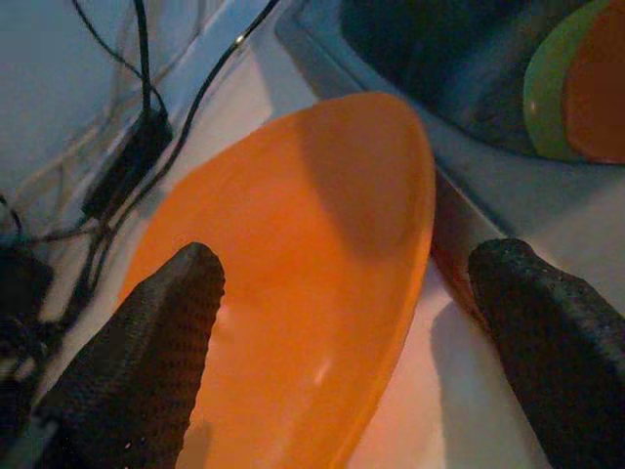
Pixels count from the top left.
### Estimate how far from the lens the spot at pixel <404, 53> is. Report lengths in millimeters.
331 millimeters.

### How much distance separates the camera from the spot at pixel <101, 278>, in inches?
14.6 inches.

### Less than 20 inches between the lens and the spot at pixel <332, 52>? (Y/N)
Y.

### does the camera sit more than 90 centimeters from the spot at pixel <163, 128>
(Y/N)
N.

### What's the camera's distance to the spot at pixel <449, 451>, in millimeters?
99 millimeters.

